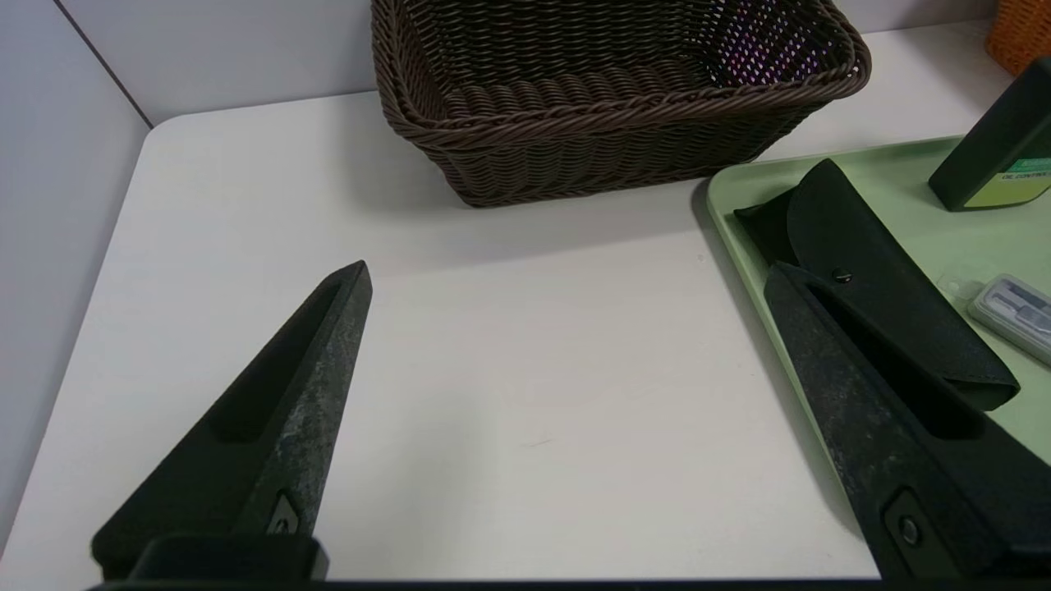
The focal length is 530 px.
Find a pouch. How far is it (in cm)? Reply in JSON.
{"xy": [870, 270], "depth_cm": 30.4}
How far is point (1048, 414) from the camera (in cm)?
29.3
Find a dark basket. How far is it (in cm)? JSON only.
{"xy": [608, 107], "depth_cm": 29.6}
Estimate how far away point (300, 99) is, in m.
0.467
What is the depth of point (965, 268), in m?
0.346
